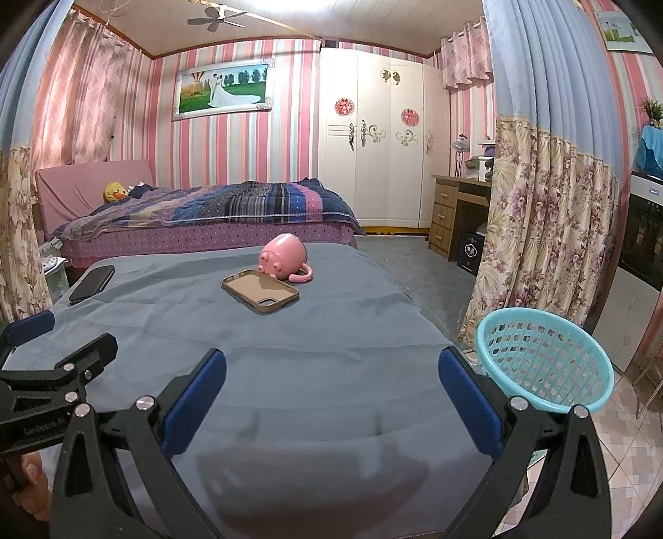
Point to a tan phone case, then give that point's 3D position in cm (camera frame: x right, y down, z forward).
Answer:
[261, 292], at (-11.7, 3.9, 42.1)

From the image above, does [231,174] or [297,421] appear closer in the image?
[297,421]

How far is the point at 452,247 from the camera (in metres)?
2.11

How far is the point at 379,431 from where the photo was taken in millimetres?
195

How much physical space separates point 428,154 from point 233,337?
3015mm

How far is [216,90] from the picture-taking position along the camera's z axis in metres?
2.50

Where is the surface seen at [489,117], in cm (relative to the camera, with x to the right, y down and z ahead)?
(159.9, -154.4, 194.5)

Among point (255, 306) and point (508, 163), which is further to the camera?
point (508, 163)

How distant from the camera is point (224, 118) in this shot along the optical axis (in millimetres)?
2674

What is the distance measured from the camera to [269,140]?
2900 millimetres

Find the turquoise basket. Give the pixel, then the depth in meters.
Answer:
(545, 363), 0.337 meters

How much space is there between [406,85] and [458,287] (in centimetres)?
232.6

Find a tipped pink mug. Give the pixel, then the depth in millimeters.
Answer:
(284,257), 454 millimeters

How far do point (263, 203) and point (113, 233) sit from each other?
0.97 metres

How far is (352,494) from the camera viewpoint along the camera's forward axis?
5.42 inches

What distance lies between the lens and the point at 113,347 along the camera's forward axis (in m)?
0.12

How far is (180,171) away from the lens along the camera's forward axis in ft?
9.21

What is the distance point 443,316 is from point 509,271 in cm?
58.7

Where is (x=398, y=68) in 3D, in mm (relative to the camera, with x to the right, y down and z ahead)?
(774, -2313, 2247)

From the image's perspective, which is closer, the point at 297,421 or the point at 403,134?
the point at 297,421
